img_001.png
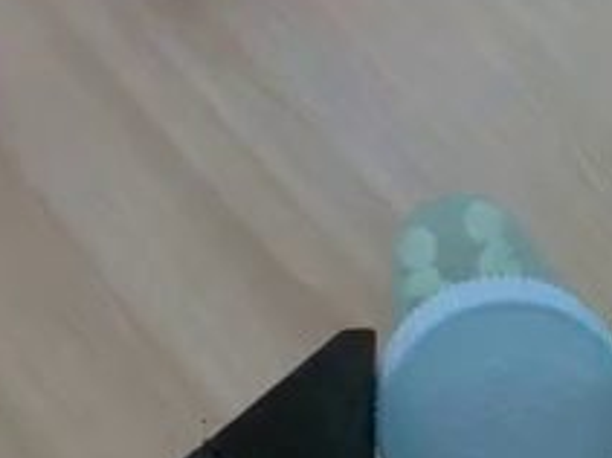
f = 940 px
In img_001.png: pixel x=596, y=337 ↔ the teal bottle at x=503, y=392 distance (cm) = 1.1
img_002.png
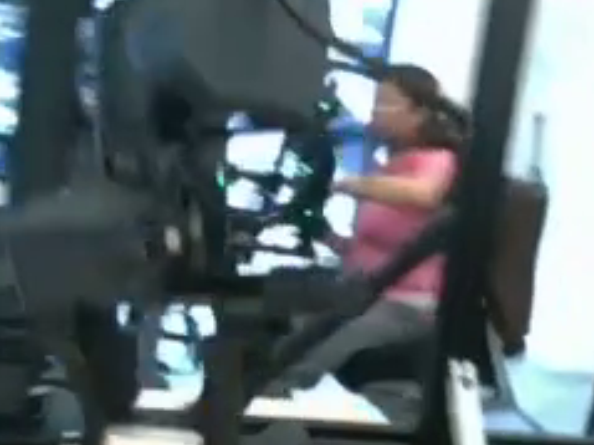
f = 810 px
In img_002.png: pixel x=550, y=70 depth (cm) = 420.7
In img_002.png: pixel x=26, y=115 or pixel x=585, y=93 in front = pixel x=26, y=115
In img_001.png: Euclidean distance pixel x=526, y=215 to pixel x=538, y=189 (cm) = 0.5
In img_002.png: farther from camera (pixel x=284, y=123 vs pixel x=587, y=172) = pixel x=587, y=172
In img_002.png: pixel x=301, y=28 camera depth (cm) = 32.3
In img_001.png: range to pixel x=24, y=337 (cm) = 18.6
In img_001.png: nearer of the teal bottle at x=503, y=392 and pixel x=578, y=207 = teal bottle at x=503, y=392
